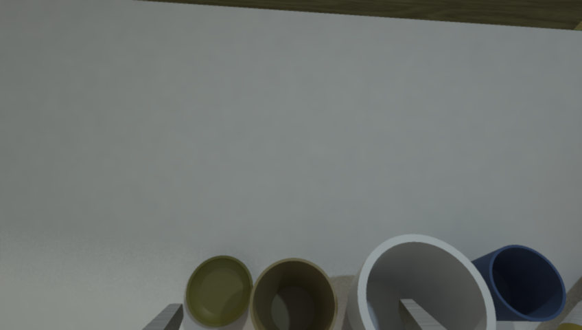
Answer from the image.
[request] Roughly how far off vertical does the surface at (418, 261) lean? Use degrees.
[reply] 5
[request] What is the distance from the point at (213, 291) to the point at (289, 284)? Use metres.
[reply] 0.07
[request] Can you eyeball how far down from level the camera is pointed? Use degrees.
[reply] 62
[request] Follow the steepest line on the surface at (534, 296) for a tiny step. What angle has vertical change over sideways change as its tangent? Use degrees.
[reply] 88
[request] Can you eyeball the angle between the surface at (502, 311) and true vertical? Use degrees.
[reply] 2
